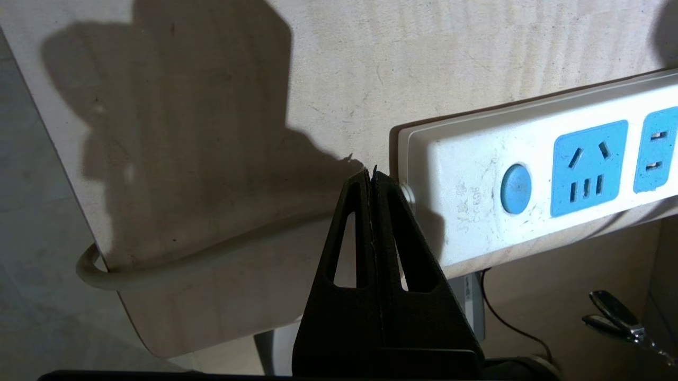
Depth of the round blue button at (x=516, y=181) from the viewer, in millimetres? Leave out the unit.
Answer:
153
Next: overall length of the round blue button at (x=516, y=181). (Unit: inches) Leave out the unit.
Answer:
0.9
